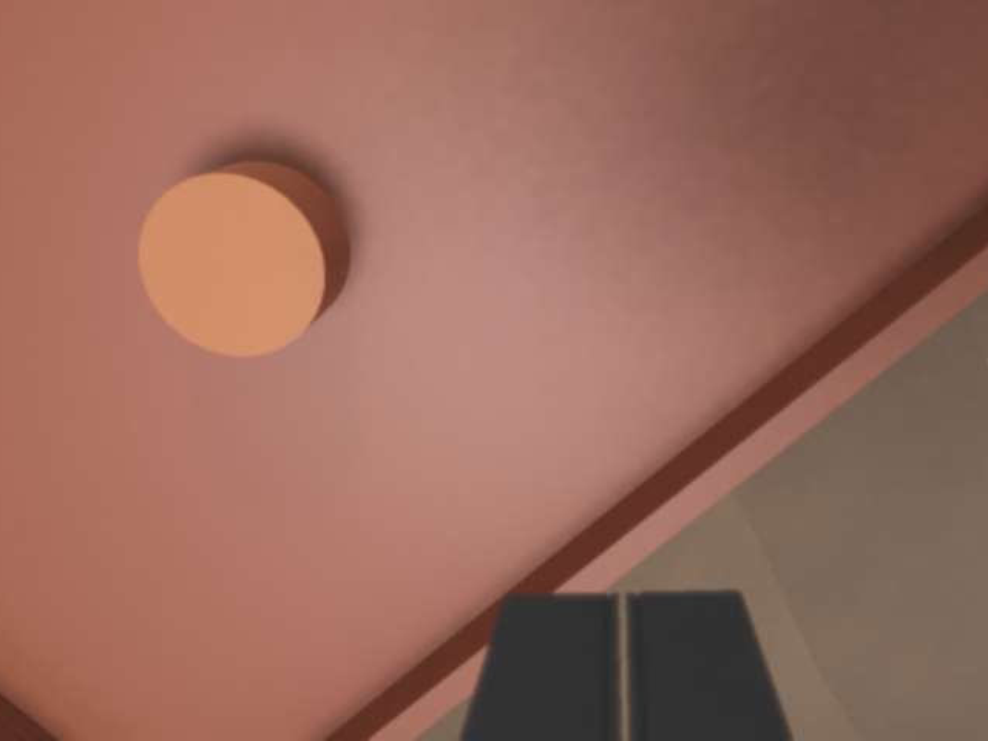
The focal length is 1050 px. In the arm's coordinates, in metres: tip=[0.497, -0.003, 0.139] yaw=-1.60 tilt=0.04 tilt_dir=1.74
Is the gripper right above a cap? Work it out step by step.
Cap: pixel (244, 257)
Spot straight below the gripper: (638, 350)
Gap right in the image: about -0.068 m
Gap up in the image: about 0.023 m
Image right, in the arm's axes = (cos(yaw), sin(yaw)) = (cos(-1.60), sin(-1.60)) = (-0.029, -1.000)
Image up, in the arm's axes = (-sin(yaw), cos(yaw)) = (1.000, -0.029)
Move = gap right * image right + gap up * image up = -0.068 * (-0.029, -1.000) + 0.023 * (1.000, -0.029) = (0.025, 0.067) m
Target = tip + move = (0.497, -0.003) + (0.025, 0.067) = (0.522, 0.064) m
Length of the move = sqrt(0.025^2 + 0.067^2) = 0.072 m
Lined up (within 0.02 m)? 0.072 >= 0.02, so no
